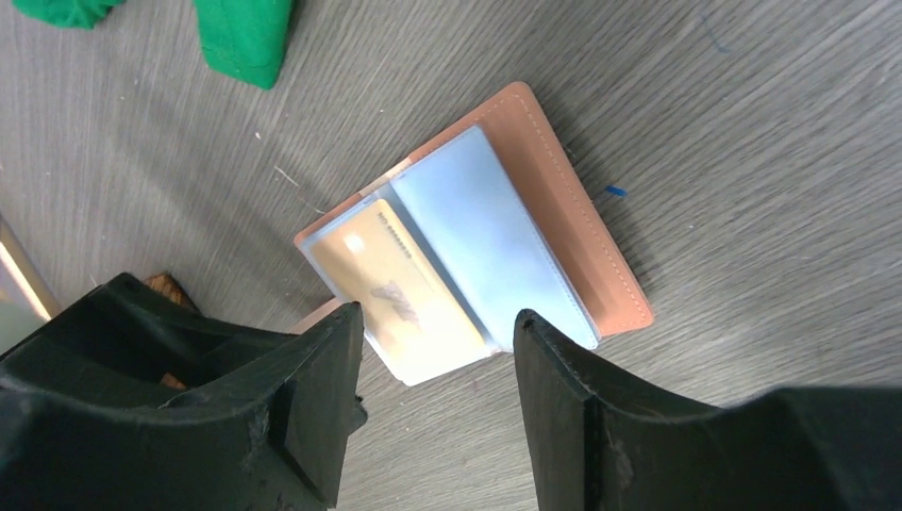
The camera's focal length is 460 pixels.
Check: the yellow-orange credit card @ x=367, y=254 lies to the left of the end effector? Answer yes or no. Yes.
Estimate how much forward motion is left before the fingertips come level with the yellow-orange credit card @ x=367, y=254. Around 62 mm to go.
